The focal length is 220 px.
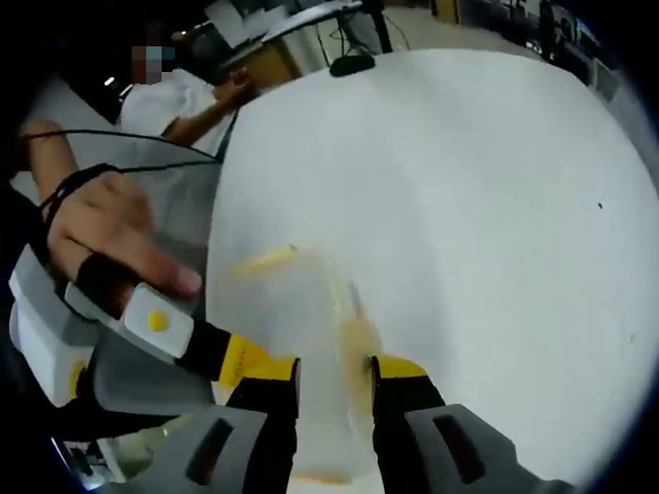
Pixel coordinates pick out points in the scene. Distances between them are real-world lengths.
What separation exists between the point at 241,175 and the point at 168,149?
0.17 meters

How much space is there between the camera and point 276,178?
28.8cm

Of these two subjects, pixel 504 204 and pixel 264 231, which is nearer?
pixel 504 204

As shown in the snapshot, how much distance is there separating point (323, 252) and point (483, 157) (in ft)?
0.74

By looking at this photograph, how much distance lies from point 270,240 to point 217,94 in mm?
866

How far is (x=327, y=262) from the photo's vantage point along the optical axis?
22.4 centimetres

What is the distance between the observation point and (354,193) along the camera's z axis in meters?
0.24

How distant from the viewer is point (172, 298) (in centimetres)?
8.3

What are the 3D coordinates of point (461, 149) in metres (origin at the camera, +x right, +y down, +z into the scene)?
(0.159, -0.128, 0.212)

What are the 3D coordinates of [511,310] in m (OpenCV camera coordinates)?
(0.167, 0.053, 0.148)

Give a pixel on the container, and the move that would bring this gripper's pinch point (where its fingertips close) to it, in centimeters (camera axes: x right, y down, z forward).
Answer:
(304, 308), offset (-4.0, 0.0, 8.9)

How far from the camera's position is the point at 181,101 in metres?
0.57

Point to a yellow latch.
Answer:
[355, 341]

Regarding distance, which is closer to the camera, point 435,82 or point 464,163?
point 464,163

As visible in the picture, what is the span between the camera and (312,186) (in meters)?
0.26

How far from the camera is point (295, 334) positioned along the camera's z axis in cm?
21.1

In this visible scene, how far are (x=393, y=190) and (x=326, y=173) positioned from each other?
0.291ft

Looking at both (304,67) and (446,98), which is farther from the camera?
(304,67)

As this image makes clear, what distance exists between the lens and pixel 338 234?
23.0cm
